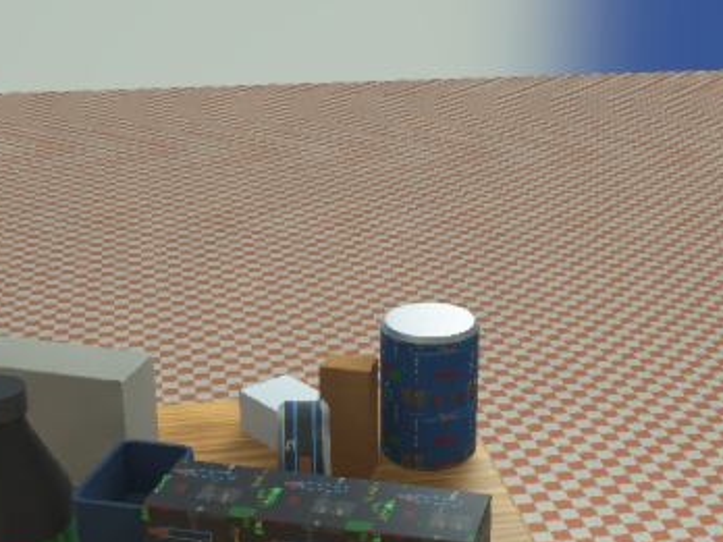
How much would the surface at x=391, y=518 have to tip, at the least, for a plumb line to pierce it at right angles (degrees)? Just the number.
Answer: 0
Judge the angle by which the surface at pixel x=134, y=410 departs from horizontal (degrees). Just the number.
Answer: 89
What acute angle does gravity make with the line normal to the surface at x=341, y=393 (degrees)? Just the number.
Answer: 90
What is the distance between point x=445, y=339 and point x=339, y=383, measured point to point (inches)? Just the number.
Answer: 3.3
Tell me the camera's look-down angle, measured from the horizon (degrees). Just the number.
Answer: 20
